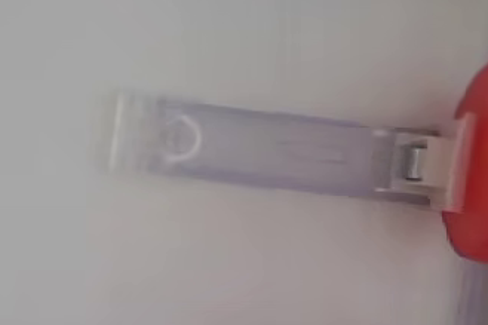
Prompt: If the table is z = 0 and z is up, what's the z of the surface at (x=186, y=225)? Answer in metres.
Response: 0.000 m.

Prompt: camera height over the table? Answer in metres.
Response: 0.333 m.

